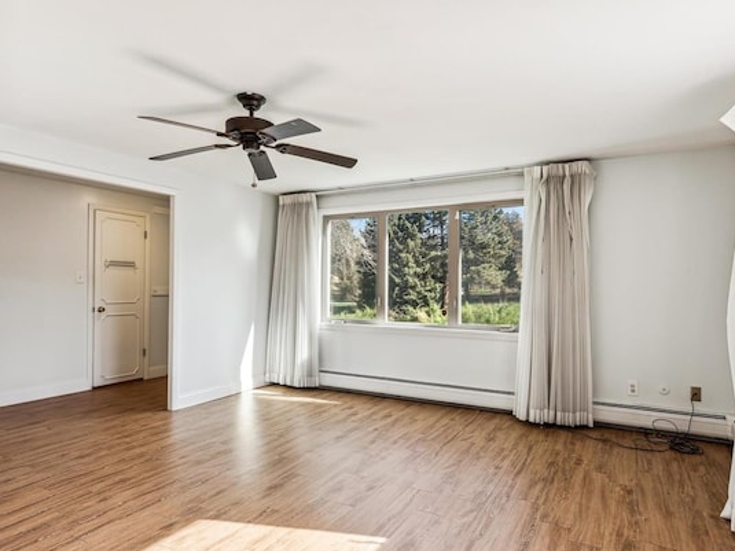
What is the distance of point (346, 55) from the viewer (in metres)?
2.29

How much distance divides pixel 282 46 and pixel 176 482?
2.59 metres

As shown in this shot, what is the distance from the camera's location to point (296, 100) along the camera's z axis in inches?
112

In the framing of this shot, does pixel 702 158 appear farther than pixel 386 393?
No

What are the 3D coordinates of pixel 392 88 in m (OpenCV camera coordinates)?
(0.15, -1.08, 2.65)

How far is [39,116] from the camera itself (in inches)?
128

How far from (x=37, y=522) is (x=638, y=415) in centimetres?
424

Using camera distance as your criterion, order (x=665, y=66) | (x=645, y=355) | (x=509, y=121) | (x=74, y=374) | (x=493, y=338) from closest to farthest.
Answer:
(x=665, y=66) < (x=509, y=121) < (x=645, y=355) < (x=493, y=338) < (x=74, y=374)

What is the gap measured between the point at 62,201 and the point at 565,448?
5.68 metres

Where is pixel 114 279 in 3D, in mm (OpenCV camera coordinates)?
(-3076, 53, 5792)

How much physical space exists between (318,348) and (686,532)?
3948 mm

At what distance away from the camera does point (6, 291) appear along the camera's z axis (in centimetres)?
487

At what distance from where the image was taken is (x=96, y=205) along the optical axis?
221 inches

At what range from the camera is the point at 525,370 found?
13.4 ft

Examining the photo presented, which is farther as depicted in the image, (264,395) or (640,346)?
(264,395)

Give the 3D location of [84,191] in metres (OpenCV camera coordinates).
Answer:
(-3.25, -0.97, 5.50)

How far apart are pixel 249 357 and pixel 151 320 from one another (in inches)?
65.8

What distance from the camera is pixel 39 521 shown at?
8.05 feet

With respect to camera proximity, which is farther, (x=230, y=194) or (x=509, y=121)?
(x=230, y=194)

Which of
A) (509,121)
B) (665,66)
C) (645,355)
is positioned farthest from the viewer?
(645,355)

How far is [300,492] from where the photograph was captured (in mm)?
2744

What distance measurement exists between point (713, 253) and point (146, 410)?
5.31m

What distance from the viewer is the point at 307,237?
215 inches
